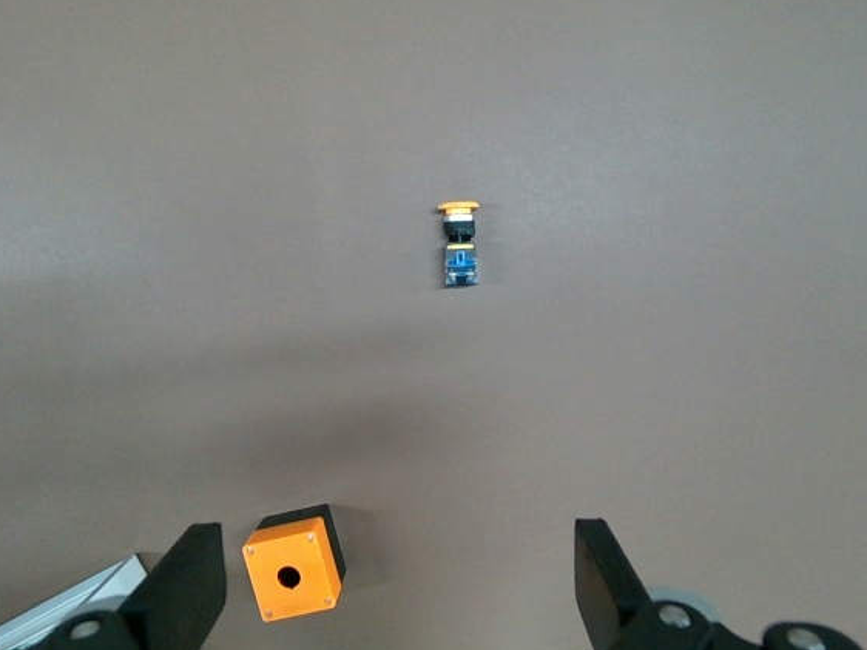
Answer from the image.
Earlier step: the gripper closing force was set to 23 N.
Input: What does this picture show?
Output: It shows a robot gripper's view of a grey surface with an orange and black box and a small button part with an orange-yellow cap lying on it.
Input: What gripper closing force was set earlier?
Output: The gripper closing force was set to 23 N.
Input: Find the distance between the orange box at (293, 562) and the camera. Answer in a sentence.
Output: The camera's distance to the orange box at (293, 562) comes out to 55.5 centimetres.
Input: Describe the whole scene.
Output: A plain grey surface holds an orange and black box with a round hole in its face, and a small push-button part with an orange-yellow cap and a blue base. Two black gripper fingers reach in from the bottom of the view. A white or silver object is partly visible in the lower left corner.
